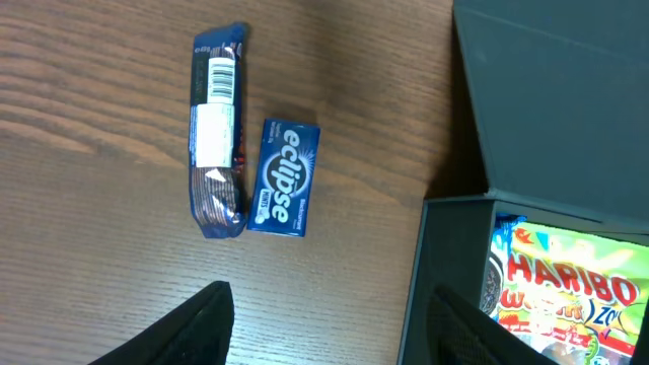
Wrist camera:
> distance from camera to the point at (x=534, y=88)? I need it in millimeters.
236mm.
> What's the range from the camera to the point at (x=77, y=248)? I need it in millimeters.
217mm.
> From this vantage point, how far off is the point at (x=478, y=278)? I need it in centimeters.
18.4cm.
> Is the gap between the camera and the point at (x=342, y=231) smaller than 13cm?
No.
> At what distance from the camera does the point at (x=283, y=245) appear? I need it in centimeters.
24.0cm.
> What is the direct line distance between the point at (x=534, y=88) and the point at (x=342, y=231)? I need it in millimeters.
174mm.
